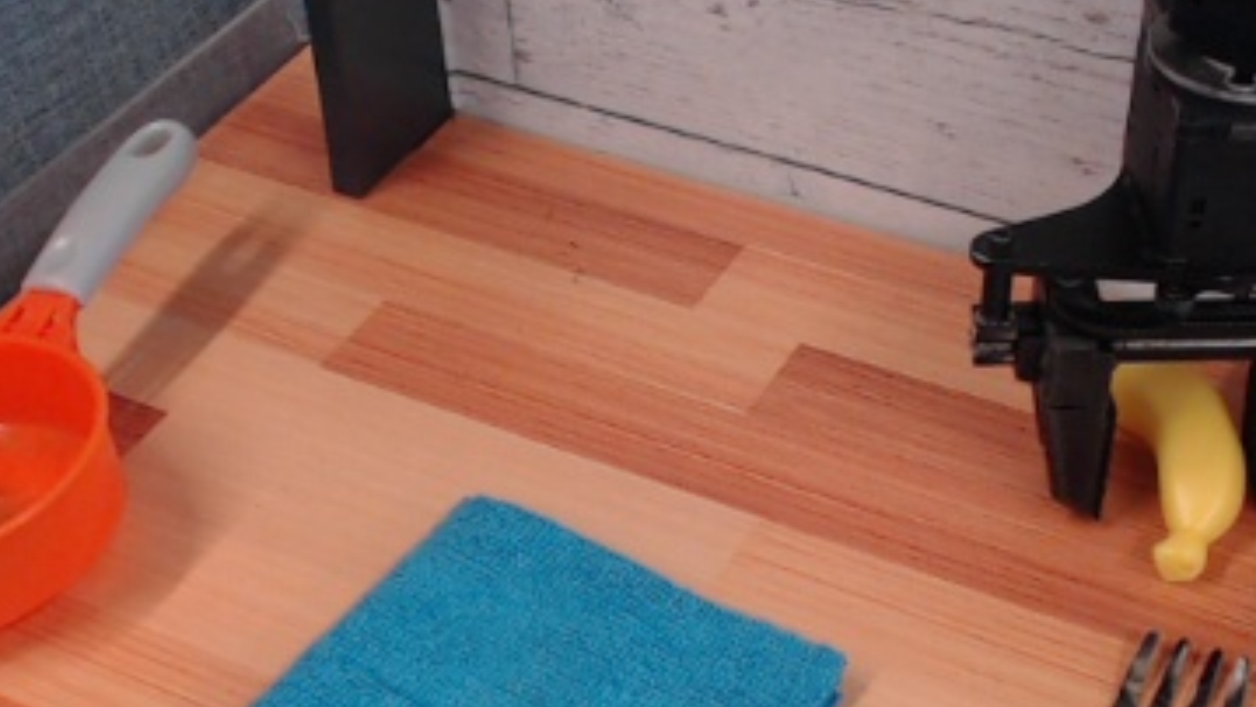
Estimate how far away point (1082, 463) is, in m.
0.471
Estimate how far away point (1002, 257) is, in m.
0.443
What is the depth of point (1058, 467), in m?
0.472
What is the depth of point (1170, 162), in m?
0.431
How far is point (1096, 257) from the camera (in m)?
0.444
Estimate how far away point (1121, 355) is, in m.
0.455
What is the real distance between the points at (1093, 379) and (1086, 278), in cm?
2.2
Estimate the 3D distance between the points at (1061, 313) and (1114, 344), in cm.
1.3
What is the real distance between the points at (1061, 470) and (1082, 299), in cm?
4.1
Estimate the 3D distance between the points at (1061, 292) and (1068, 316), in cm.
0.6
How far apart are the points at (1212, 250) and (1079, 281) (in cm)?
3.1
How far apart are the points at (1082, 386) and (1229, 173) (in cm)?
5.6
